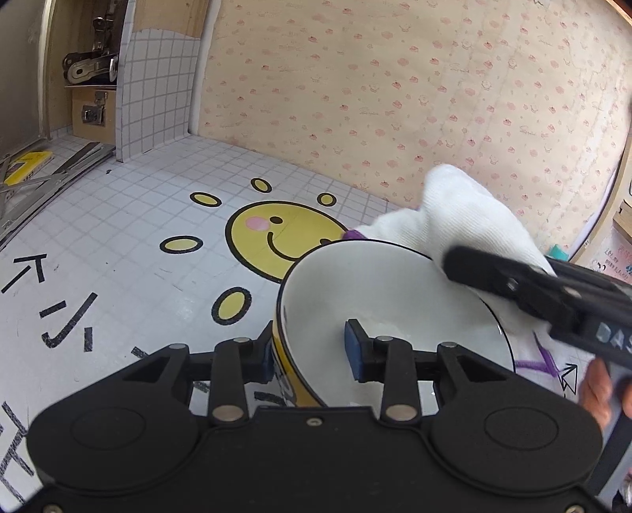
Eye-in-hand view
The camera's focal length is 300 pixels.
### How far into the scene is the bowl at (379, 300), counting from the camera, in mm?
158mm

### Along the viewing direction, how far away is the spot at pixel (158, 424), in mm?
50mm

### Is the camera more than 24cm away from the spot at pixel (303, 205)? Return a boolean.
True

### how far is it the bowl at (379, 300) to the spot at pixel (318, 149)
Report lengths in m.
0.267m

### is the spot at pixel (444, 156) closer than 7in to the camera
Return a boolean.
False

